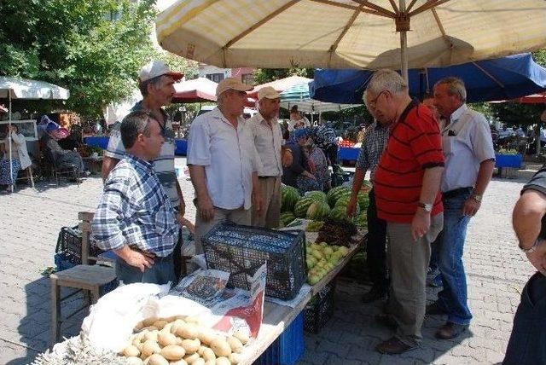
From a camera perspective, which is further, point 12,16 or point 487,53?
point 12,16

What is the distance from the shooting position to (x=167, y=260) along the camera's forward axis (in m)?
2.91

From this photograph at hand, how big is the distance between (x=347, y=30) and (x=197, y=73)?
35211mm

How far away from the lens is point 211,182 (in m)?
3.75

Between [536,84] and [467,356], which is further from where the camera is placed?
[536,84]

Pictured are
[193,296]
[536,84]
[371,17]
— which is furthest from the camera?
[536,84]

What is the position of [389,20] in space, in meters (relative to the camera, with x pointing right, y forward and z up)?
(1.20, 4.43, 1.67)

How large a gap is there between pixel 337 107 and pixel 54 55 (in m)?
10.9

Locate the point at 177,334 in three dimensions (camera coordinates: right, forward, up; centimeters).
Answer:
(-48, 216, -77)

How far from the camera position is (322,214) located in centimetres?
525

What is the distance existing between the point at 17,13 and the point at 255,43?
9095mm

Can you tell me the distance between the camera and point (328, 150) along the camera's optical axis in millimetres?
10344

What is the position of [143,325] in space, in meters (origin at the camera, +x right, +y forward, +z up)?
(-0.69, 2.29, -0.76)

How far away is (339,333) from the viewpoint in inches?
153

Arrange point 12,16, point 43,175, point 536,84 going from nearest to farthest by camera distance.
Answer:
point 536,84, point 12,16, point 43,175

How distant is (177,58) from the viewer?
93.8 feet

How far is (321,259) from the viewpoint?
348cm

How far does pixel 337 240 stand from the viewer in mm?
3893

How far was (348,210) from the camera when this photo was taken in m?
4.58

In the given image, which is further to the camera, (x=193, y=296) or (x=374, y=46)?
(x=374, y=46)

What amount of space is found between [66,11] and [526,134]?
21.9 meters

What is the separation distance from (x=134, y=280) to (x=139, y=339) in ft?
2.16

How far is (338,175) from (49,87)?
7.29 metres
